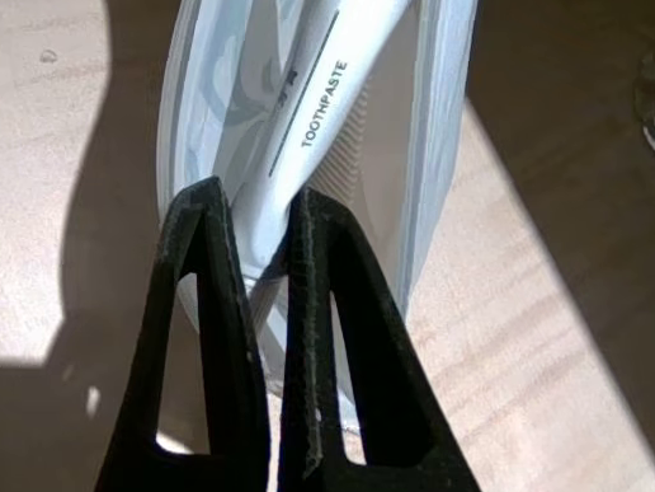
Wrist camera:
- the point at (546, 293) camera depth (cm): 30
- depth of the point at (334, 80) (cm): 10
- the point at (481, 365) camera depth (cm): 28
- the point at (211, 226)/the point at (504, 137) farther from lens: point at (504, 137)
- real distance the point at (211, 226) to the point at (481, 365) (cm): 19
- measured distance the point at (504, 137) to the point at (594, 5) (cm): 7
- distance camera to the point at (645, 163) (cm): 33
- camera depth of the point at (594, 5) (cm): 33
